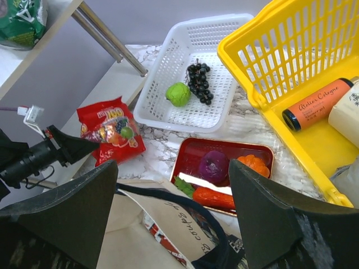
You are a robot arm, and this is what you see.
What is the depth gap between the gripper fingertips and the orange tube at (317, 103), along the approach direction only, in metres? 0.252 m ahead.
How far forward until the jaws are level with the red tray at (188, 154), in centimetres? Around 26.2 cm forward.
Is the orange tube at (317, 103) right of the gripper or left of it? Pretty sure it's right.
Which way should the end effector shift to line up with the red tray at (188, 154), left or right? Looks like right.
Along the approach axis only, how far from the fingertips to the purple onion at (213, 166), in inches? Approximately 7.2 in.
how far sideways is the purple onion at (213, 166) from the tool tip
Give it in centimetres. Around 8.1 cm to the right.
